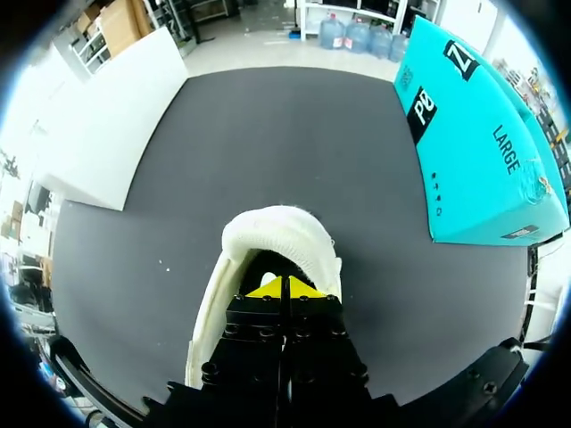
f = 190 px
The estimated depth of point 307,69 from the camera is 26.7 cm.
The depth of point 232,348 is 5.8 cm.
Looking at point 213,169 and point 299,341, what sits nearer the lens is point 299,341.
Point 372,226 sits 17.7 cm from the camera.
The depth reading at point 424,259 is 16.1 cm.
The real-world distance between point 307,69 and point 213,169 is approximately 24.5 cm.
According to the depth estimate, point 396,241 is 17.0 cm from the camera.
